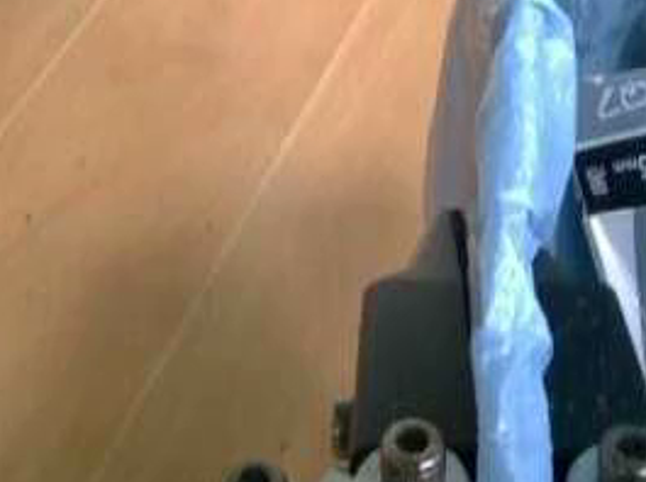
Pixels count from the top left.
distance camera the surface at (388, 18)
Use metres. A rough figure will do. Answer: The surface at (388, 18) sits 0.53 m from the camera.
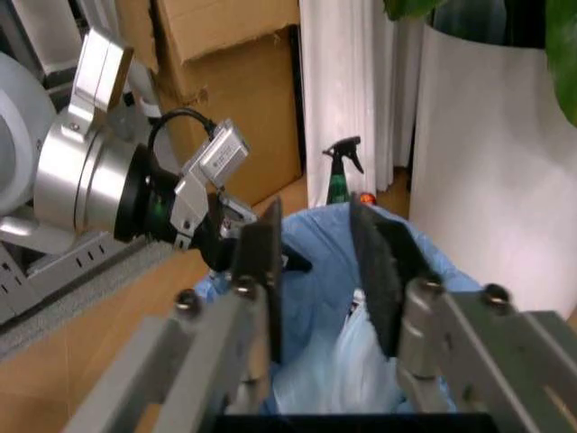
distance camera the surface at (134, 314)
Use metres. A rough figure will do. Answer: The surface at (134, 314) sits 0.73 m from the camera.
